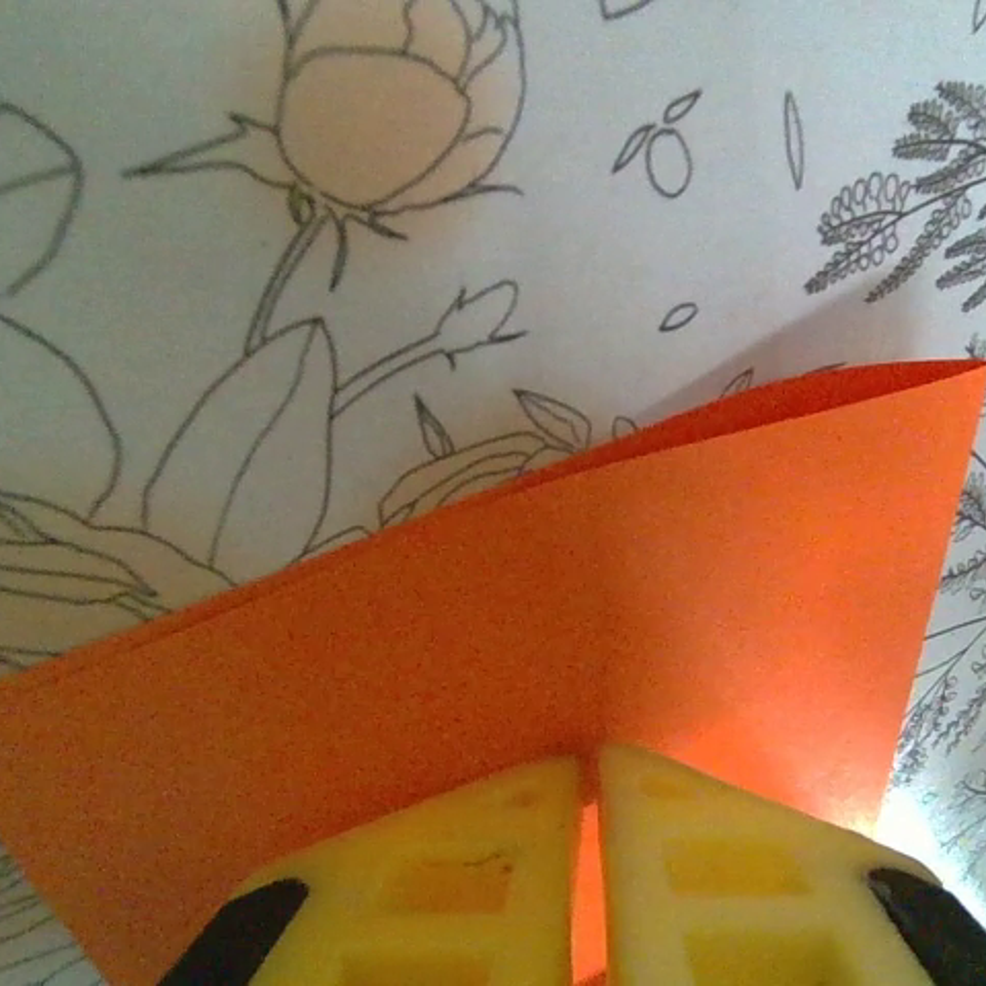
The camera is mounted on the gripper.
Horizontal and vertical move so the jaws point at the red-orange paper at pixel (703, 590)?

Right by 0.012 m / up by 0.024 m.

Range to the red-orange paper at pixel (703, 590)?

0.087 m.

